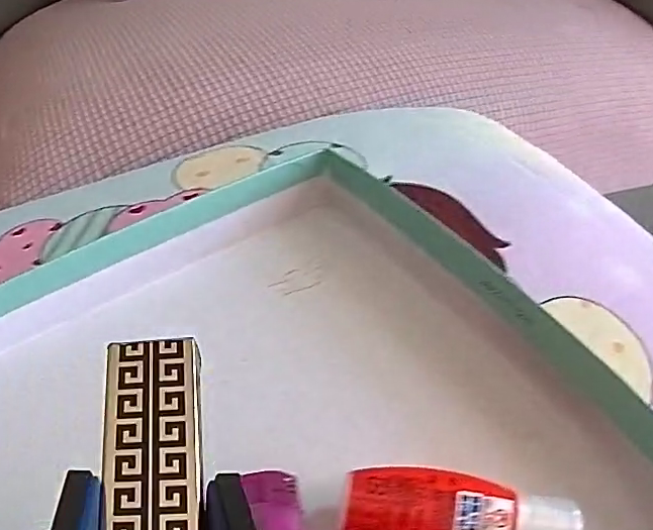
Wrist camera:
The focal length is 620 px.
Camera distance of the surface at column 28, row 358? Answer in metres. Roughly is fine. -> ~0.23 m.
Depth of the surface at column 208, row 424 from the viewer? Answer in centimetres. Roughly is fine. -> ~21 cm.
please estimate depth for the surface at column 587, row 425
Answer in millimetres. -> ~203 mm.
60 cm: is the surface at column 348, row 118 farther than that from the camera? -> No.
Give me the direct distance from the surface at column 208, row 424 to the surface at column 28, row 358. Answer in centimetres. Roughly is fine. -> ~9 cm.
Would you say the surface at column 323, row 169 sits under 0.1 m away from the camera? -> No.
